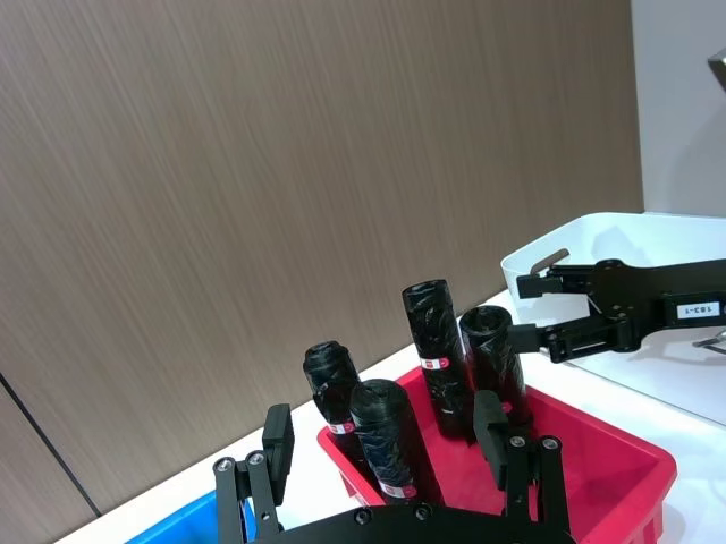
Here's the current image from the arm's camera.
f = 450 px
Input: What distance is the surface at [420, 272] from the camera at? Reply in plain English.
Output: The depth of the surface at [420, 272] is 25.5 in.
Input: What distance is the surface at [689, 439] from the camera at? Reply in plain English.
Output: The depth of the surface at [689, 439] is 15.3 in.
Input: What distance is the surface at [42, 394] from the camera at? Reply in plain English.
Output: The depth of the surface at [42, 394] is 18.0 in.
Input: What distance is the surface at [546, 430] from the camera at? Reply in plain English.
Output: The depth of the surface at [546, 430] is 15.3 in.
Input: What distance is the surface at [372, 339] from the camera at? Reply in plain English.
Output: The depth of the surface at [372, 339] is 24.9 in.
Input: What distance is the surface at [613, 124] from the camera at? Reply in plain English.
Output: The depth of the surface at [613, 124] is 30.2 in.
